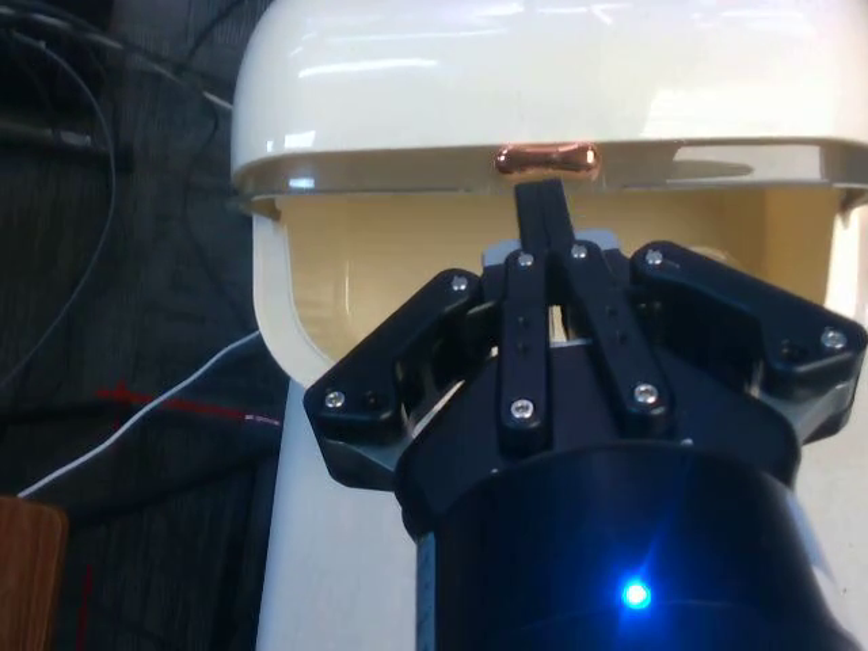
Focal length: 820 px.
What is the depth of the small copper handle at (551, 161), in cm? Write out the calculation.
Actual span ≈ 4.3 cm
Edge pixels: (495, 161), (600, 161)
Span in the image = 600 − 495 = 105 px
Distance from the camera = focal length × actual span / span in the image = 820 × 4.3 / 105 = 33.6 cm
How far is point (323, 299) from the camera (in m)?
0.547
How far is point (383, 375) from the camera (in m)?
0.168
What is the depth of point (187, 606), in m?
1.470
